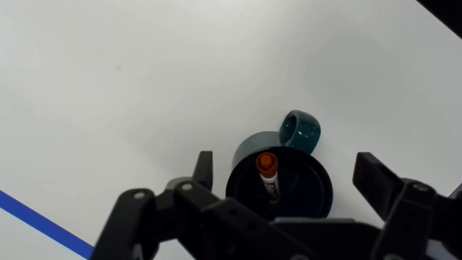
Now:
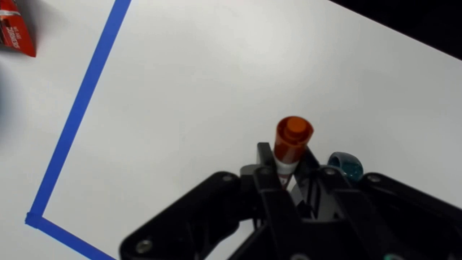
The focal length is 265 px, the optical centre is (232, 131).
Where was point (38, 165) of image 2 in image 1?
out of view
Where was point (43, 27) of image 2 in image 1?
out of view
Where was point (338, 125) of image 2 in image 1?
[303, 81]
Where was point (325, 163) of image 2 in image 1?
[281, 122]
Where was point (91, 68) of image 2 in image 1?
out of view
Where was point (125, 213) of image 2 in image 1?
[35, 151]
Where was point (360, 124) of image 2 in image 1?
[326, 83]
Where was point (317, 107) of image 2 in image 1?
[283, 55]
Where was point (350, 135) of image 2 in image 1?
[313, 95]
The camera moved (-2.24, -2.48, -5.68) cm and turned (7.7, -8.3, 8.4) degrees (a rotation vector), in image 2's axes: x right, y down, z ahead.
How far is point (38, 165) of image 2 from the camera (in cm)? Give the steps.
Match in image 1: out of view, so can't triangulate
Estimated depth ≈ 43.7 cm
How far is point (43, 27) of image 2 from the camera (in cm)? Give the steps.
Match in image 1: out of view, so can't triangulate
Estimated depth ≈ 41.4 cm
